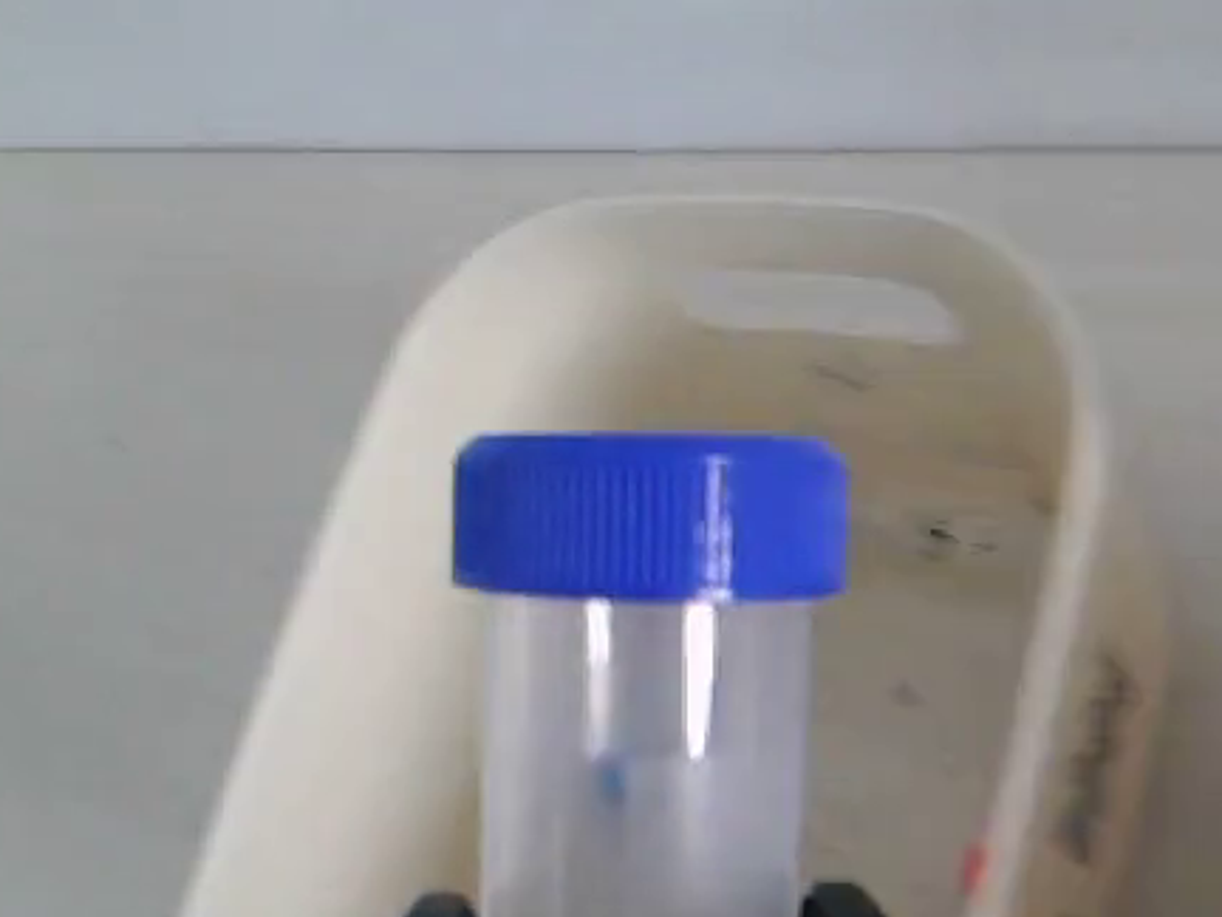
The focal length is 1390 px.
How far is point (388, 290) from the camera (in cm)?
56.8
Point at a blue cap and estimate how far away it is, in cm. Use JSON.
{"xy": [646, 519], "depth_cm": 9.6}
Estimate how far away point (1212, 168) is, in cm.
40.8
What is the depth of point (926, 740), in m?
0.390
